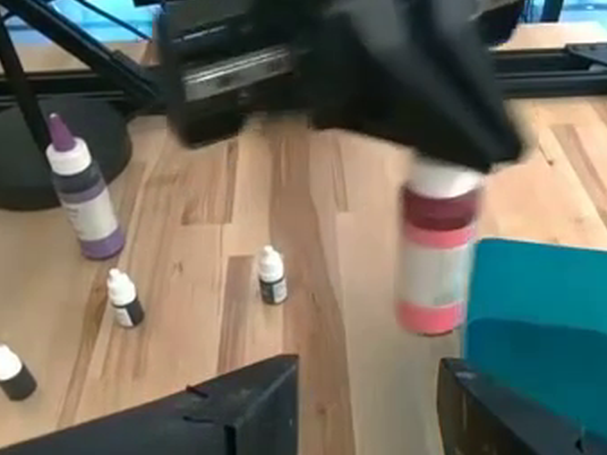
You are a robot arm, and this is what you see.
If you swept your gaze across the photo from one side edge to the other, which edge, left or right, should you start from to reach the taller purple bottle at (86, 190) as early as possible?
A. left
B. right

A. left

On a round trip from its current spot to the taller purple bottle at (86, 190) and back, does the gripper's outbound leg head left in the camera view?
A. yes
B. no

A. yes

